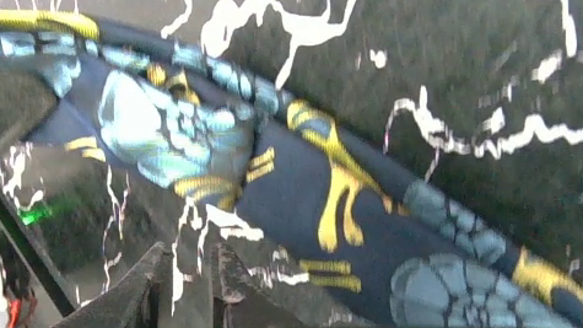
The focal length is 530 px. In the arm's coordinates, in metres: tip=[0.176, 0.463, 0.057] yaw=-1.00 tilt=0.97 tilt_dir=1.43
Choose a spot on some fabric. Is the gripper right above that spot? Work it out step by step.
Fabric: at (169, 113)
Where the gripper would land: (276, 222)
Offset right in the picture ≈ -0.011 m
Offset up in the picture ≈ 0.038 m
Picture right, in the arm's axes = (cos(yaw), sin(yaw)) = (cos(-1.00), sin(-1.00)) = (0.540, -0.841)
Picture up, in the arm's axes = (-sin(yaw), cos(yaw)) = (0.841, 0.540)
Move = offset right × picture right + offset up × picture up = -0.011 × (0.540, -0.841) + 0.038 × (0.841, 0.540) = (0.026, 0.030) m
New position = tip + move = (0.176, 0.463) + (0.026, 0.030) = (0.202, 0.493) m
Length of the move = √(0.026² + 0.030²) = 0.040 m
Lined up (within 0.02 m)? 0.040 ≥ 0.02, so no
